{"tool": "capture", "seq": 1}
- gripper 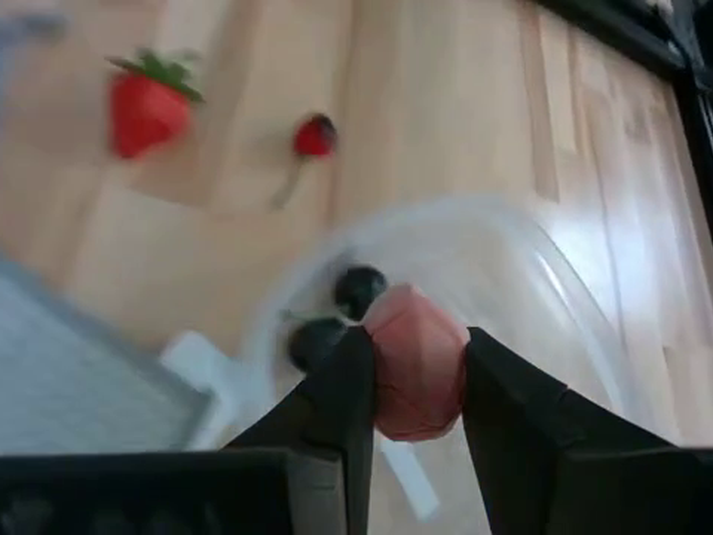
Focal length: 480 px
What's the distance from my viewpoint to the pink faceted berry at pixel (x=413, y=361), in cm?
9.2 centimetres

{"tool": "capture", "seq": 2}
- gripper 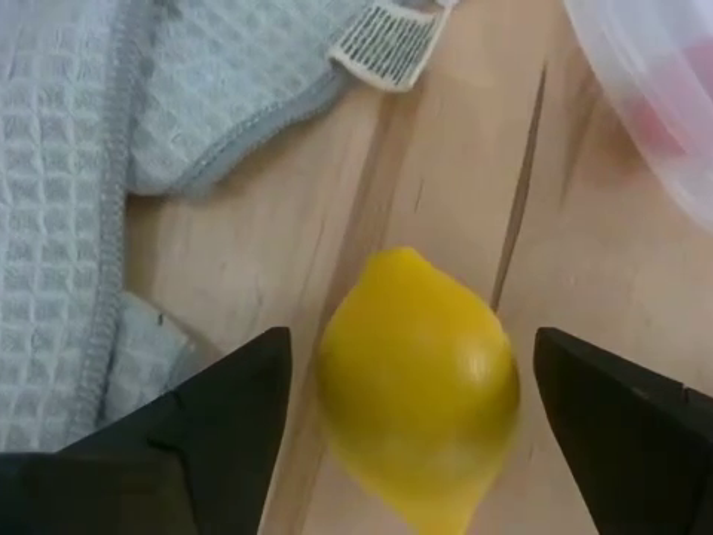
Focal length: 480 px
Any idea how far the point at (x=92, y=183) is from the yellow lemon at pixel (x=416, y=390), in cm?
8.6 centimetres

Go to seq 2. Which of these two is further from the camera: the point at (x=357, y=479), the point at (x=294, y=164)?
The point at (x=294, y=164)

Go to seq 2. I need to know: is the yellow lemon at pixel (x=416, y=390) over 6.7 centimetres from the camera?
Yes

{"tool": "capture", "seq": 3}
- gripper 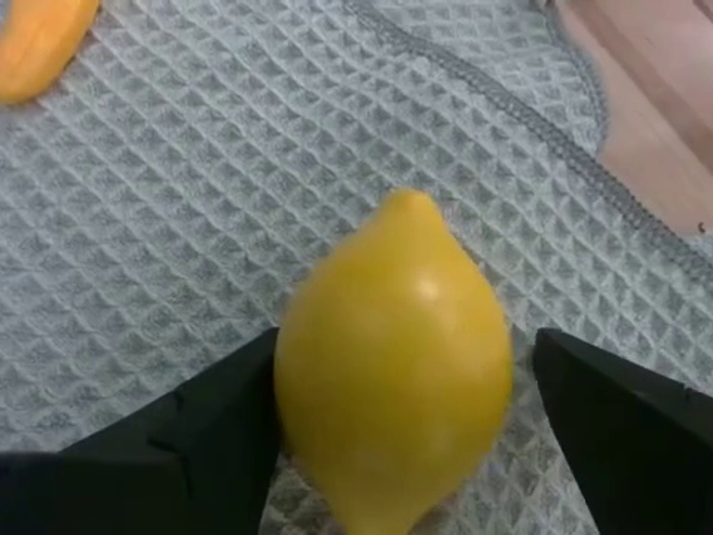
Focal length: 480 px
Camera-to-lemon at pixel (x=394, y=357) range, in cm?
7.2 centimetres

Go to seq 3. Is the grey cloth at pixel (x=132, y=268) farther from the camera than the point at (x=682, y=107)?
No

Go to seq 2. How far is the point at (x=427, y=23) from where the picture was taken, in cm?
13.3 centimetres

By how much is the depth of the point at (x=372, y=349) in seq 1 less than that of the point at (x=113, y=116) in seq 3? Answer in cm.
2.6 centimetres

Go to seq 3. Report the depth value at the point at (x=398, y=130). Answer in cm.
12.4 centimetres

